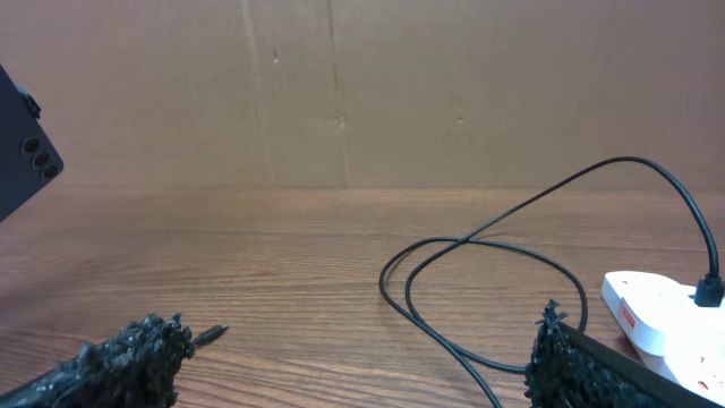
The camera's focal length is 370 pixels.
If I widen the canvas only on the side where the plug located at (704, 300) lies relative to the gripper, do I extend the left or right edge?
right
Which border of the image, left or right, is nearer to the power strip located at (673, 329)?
right
